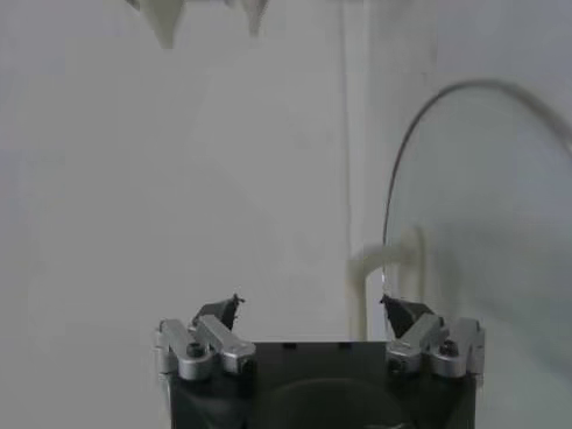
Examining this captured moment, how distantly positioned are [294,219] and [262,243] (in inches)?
2.37

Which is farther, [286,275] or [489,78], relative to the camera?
[286,275]

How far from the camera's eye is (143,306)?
572mm

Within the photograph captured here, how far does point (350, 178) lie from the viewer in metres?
0.590

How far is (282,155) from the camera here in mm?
587

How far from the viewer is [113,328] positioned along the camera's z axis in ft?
1.860

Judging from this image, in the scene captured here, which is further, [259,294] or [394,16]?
[259,294]

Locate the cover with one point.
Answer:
[512,257]

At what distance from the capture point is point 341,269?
1.995 ft

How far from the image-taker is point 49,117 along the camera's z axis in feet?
1.792

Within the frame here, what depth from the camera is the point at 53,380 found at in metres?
0.558

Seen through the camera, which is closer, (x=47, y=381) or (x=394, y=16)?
(x=394, y=16)

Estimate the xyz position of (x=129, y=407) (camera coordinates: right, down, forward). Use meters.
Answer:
(-0.236, 0.291, 0.574)

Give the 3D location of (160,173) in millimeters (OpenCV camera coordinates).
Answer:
(-185, -61, 567)

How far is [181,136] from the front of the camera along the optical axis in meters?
0.569

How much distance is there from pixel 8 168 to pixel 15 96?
4.00 inches

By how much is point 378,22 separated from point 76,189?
45.9 centimetres

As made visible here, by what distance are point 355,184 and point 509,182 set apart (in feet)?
1.230
